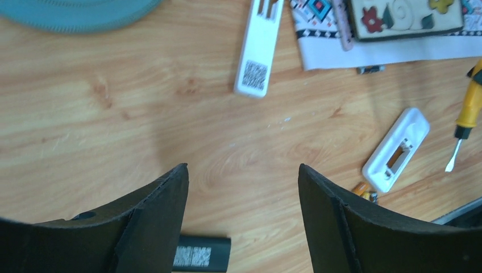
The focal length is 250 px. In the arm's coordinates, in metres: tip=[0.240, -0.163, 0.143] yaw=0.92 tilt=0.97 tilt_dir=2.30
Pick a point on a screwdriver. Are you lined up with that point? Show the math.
Screwdriver: pixel (470, 105)
Where the gripper would land if lowered straight down: (209, 160)
Offset right in the picture ~ 0.260 m
Offset up in the picture ~ 0.063 m
Picture right, in the arm's axes = (cos(yaw), sin(yaw)) = (cos(0.92), sin(0.92)) = (0.606, 0.796)
Picture up, in the arm's axes = (-sin(yaw), cos(yaw)) = (-0.796, 0.606)
Move = offset right * picture right + offset up * picture up = 0.260 * (0.606, 0.796) + 0.063 * (-0.796, 0.606) = (0.107, 0.245) m
Target = tip + move = (0.240, -0.163) + (0.107, 0.245) = (0.347, 0.082) m
Distance to move = sqrt(0.107**2 + 0.245**2) = 0.267 m
Lined up (within 0.02 m)? 0.267 >= 0.02, so no
